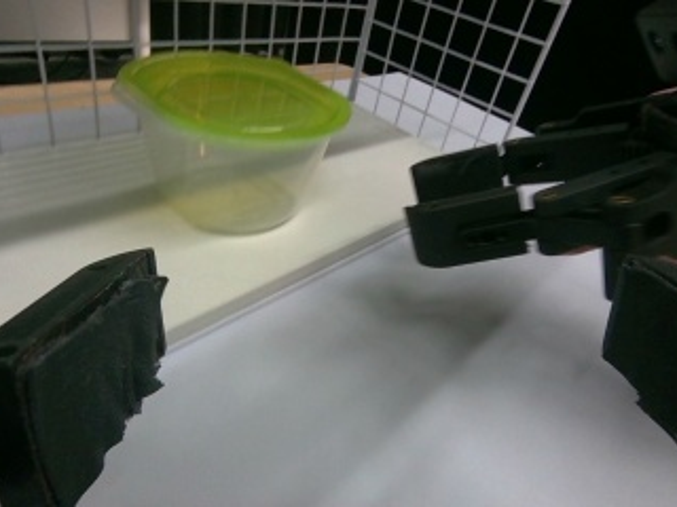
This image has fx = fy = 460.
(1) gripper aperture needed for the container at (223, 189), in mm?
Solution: Looks like 95 mm.
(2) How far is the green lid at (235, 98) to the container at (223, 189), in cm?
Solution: About 6.8 cm apart.
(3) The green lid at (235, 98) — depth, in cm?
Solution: Roughly 25.0 cm.
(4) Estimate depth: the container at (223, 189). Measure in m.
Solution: Somewhere near 0.211 m.
